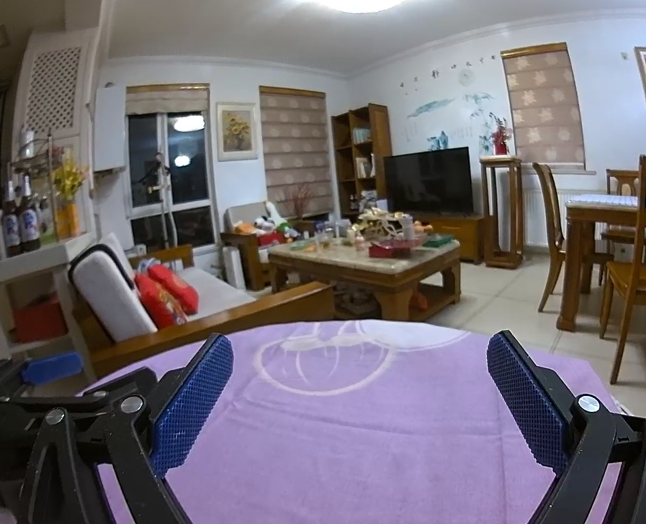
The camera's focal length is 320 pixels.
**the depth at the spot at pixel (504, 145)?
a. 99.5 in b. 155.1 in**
a.

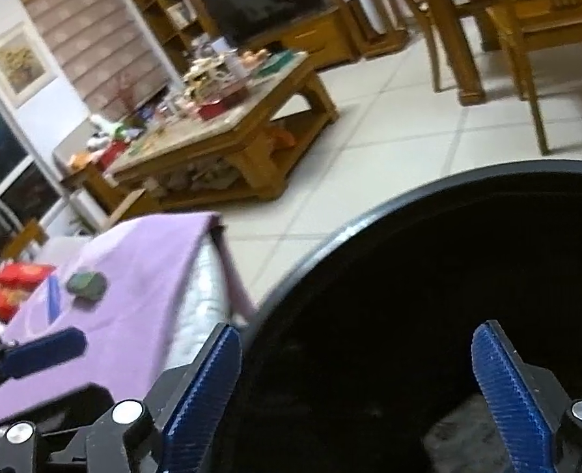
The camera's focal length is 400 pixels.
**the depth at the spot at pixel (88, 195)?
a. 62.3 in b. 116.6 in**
b.

